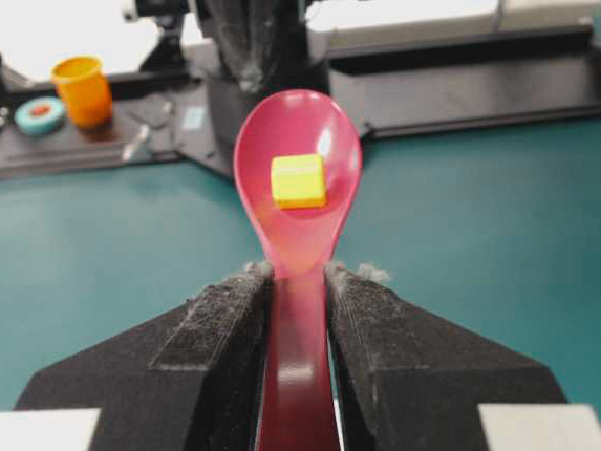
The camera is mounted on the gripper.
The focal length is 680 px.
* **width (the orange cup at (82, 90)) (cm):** 5.3
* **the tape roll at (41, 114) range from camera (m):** 0.797
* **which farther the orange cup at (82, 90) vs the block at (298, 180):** orange cup
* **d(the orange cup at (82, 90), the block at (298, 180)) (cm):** 64.3
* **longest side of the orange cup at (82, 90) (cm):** 8.4
